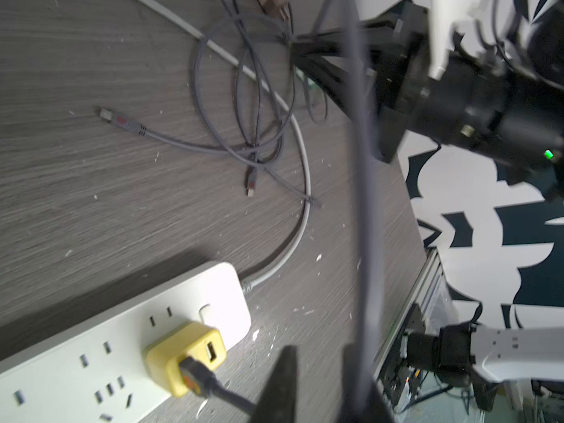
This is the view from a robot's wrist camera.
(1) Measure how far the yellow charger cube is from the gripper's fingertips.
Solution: 12.5 cm
